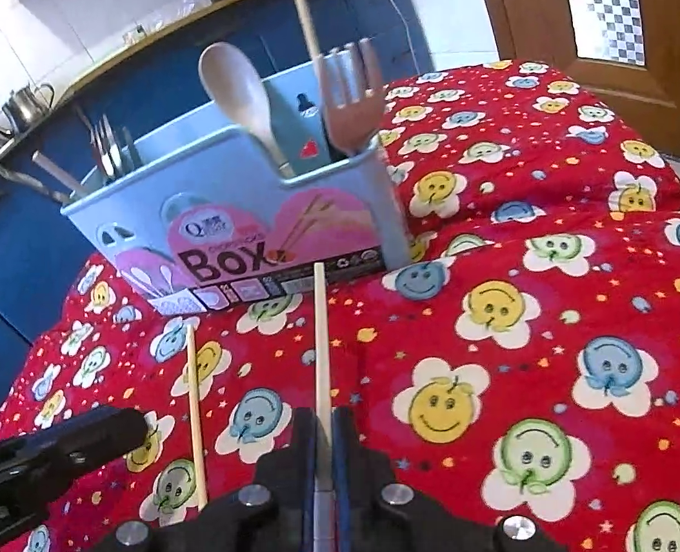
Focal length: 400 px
Now find how far the pale spoon at pixel (239, 90) is from the pinkish plastic fork at pixel (351, 97). Report lengths in cm. Say it as you would aloud.
nine centimetres
How far away does the pale blue utensil box at pixel (229, 206) sit from the point where this was shot? Report lengths in cm. Say it as you would aloud.
nineteen centimetres
Say whether the pale spoon at pixel (239, 90) is located less than 10 centimetres from the camera that shot this.
nope
At what distance from the camera does the spot at pixel (499, 333) appear? Report lengths in cm. Say it as you would aloud.
sixteen centimetres
